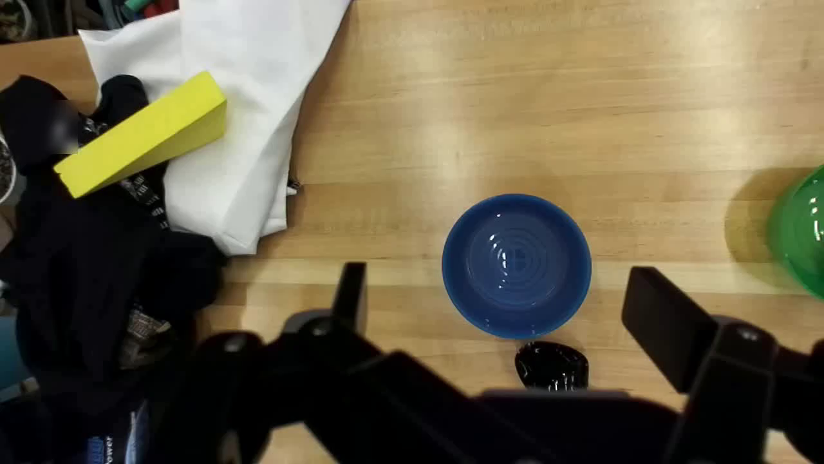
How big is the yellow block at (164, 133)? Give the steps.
Actual span ≈ 17.3 cm
Opposite edges: (70, 192), (224, 96)
Span in pixels = sqrt((224 - 70)^2 + (192 - 96)^2) = 181 px
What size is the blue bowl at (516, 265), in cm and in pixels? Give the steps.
Actual span ≈ 12.0 cm
Opposite edges: (442, 266), (591, 266)
Span in pixels = 591 - 442 = 149 px
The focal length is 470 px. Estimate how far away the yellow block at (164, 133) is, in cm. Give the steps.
Depth = focal length * actual span / span in pixels = 470 * 17.3 / 181 = 44.9 cm
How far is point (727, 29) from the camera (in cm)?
39.6
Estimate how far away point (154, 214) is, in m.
0.50
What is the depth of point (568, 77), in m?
0.43
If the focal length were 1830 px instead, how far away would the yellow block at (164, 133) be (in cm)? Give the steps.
Depth = focal length * actual span / span in pixels = 1830 * 17.3 / 181 = 174.9 cm
